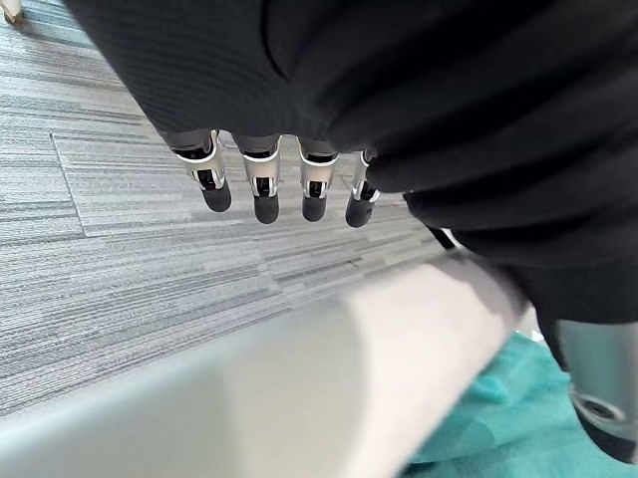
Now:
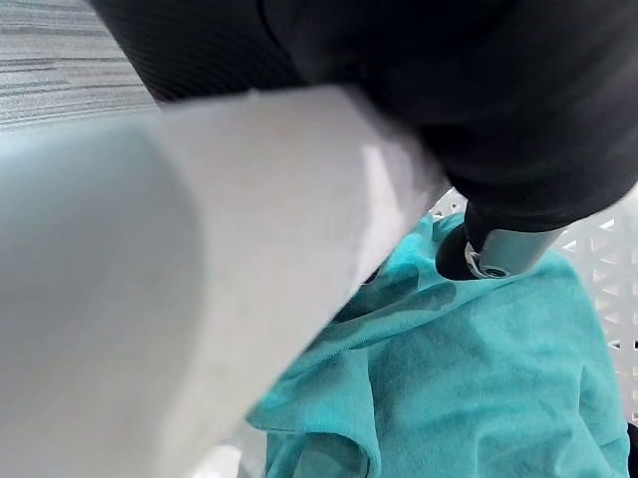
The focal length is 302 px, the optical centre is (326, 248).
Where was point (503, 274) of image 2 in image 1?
on the gripper
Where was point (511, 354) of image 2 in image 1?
out of view
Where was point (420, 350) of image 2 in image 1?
out of view
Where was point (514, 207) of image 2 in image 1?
on the gripper
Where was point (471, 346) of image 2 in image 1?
out of view
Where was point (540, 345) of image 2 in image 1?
out of view
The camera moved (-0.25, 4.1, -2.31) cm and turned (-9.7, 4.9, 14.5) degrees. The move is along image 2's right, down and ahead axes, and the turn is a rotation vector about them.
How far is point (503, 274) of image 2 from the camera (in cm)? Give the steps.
In image 1: it moves with the camera, so can't triangulate
Depth by eye: about 11.0 cm
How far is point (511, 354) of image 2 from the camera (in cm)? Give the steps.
In image 1: out of view, so can't triangulate
Depth by eye: about 12.3 cm
